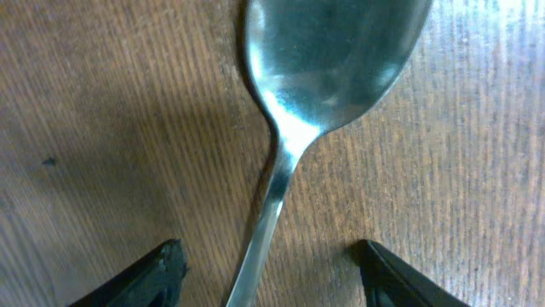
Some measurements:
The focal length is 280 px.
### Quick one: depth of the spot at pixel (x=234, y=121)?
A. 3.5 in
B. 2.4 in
A

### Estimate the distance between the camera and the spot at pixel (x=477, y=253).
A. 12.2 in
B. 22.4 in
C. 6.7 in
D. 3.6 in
D

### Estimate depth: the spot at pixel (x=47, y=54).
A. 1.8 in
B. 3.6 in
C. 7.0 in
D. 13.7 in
B

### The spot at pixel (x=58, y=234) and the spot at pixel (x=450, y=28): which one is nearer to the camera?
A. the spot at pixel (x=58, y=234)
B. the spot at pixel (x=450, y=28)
B

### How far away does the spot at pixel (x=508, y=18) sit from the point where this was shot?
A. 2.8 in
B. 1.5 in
A

